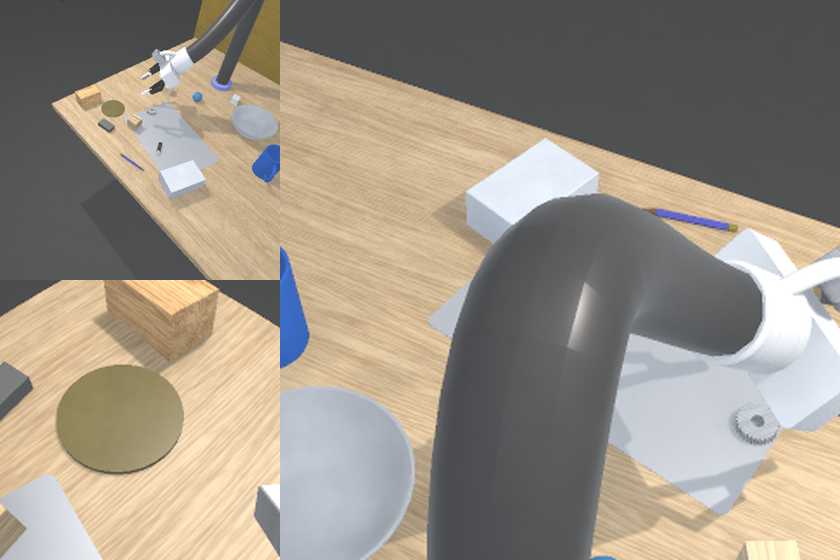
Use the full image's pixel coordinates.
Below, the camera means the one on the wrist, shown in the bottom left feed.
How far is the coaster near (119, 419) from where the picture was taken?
25.5cm.
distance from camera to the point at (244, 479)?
23.1cm.
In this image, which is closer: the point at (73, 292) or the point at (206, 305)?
The point at (206, 305).
